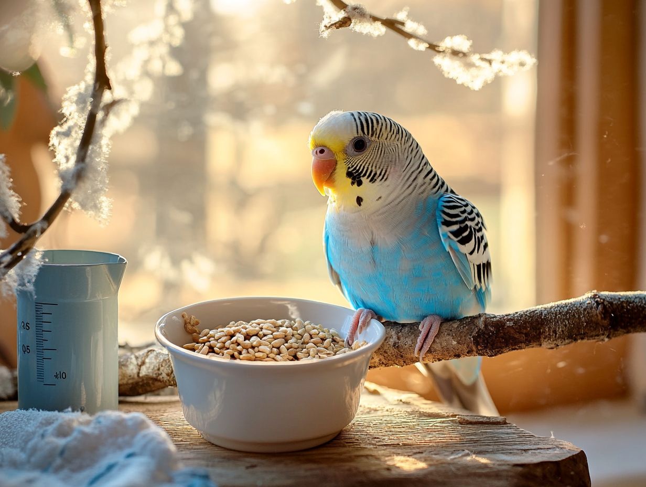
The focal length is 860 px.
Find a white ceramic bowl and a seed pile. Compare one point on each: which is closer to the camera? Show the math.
White ceramic bowl: pixel (267, 384), depth ~ 29.7 cm
Seed pile: pixel (267, 340), depth ~ 33.0 cm
Comparison: 29.7 < 33.0
Answer: white ceramic bowl
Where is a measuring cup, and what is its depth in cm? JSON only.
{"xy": [70, 333], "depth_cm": 33.1}
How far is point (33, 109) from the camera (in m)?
0.427
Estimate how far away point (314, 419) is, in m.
0.308
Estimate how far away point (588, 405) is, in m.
0.445
